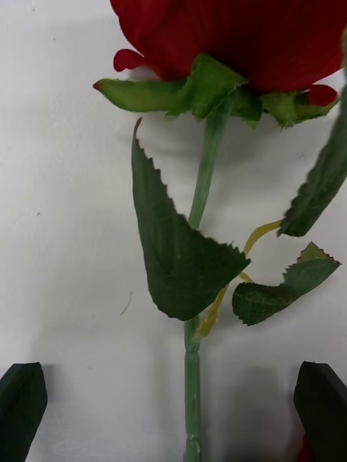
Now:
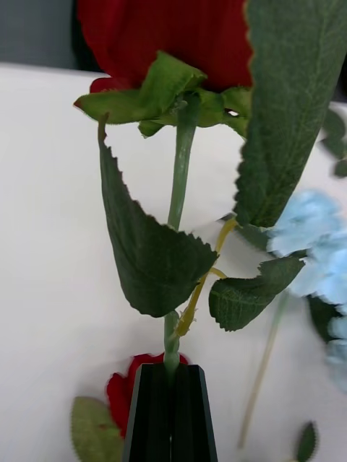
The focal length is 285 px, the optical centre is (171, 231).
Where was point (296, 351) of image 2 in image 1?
out of view
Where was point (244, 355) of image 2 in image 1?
out of view
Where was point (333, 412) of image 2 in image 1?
out of view
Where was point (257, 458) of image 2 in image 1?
out of view
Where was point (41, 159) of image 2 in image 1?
out of view
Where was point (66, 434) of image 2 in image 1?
out of view
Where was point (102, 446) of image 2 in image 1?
out of view
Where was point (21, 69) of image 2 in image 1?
out of view
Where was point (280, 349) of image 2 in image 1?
out of view
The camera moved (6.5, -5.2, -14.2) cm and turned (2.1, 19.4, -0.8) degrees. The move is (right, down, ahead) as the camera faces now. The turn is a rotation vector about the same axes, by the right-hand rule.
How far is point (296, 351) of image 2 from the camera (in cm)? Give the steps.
Same point in image 1: out of view, so can't triangulate
Depth by eye ~ 34.9 cm
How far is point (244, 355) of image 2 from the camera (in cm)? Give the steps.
Same point in image 1: out of view, so can't triangulate
Depth by eye ~ 31.9 cm
